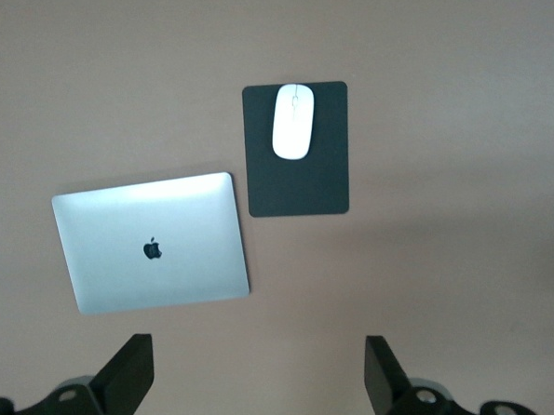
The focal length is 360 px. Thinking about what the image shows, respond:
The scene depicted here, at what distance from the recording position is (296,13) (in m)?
0.55

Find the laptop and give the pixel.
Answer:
[153,242]

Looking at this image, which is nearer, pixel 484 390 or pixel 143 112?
pixel 143 112

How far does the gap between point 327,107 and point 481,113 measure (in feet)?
0.80

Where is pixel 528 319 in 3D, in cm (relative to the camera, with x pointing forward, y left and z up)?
(61.0, -43.6, -19.5)

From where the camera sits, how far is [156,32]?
0.56 metres

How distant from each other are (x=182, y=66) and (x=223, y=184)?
0.641ft

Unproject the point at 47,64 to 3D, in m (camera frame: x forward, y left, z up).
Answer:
(0.578, 0.363, 0.226)

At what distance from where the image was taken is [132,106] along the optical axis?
0.58 m

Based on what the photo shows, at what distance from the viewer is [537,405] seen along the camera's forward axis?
0.63 meters

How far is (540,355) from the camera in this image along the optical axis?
61.9 centimetres

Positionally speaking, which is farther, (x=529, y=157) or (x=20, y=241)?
(x=20, y=241)

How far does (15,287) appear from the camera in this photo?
63.6 centimetres

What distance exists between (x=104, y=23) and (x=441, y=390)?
655 millimetres

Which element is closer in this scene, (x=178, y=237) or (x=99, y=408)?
(x=99, y=408)

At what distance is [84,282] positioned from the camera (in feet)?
2.05

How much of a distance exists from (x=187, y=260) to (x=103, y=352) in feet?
0.80

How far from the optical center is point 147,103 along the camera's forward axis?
0.58 metres
